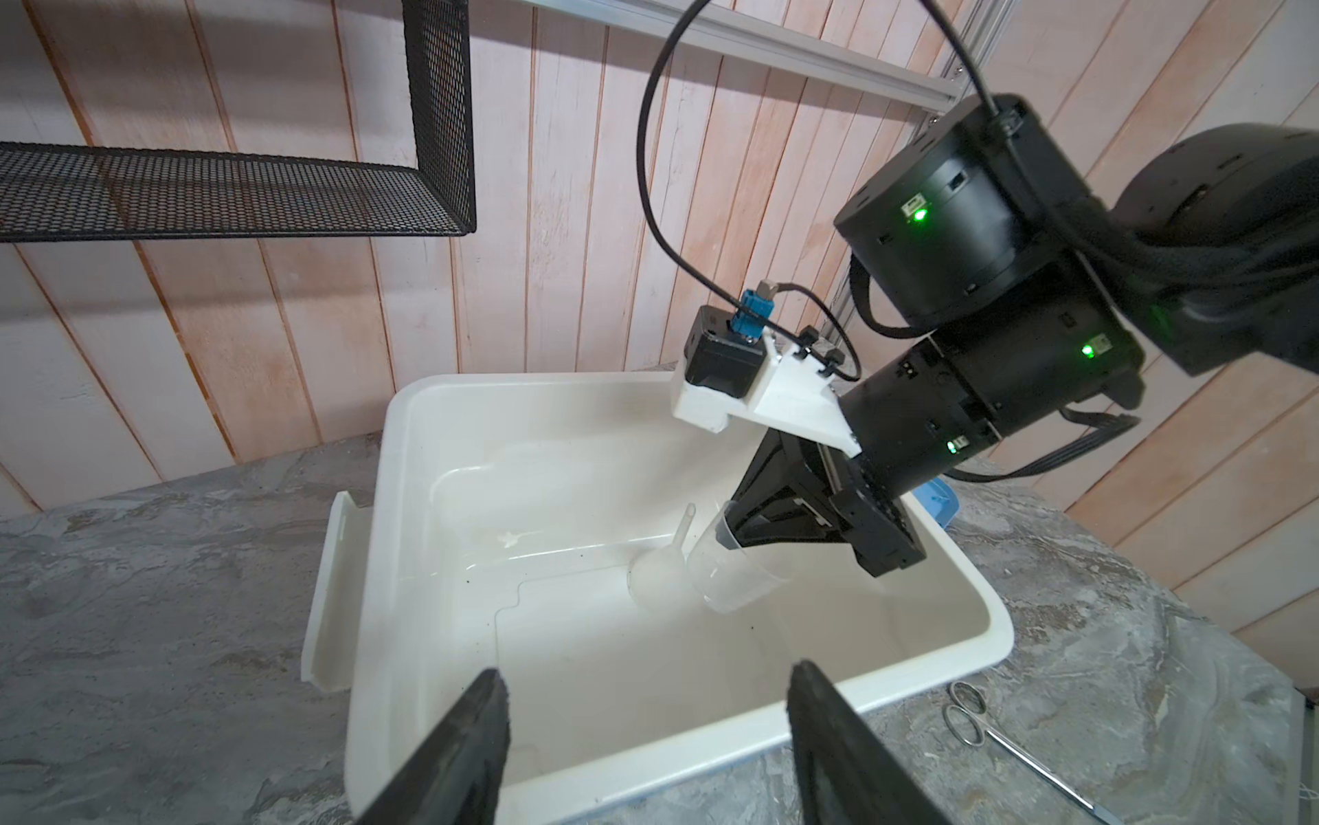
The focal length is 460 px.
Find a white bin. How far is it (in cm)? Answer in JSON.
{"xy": [538, 476], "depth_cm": 36.1}
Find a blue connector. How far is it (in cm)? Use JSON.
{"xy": [744, 324], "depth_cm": 20.8}
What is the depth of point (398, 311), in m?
0.43
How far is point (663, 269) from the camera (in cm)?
59.5
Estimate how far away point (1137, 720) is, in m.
0.43
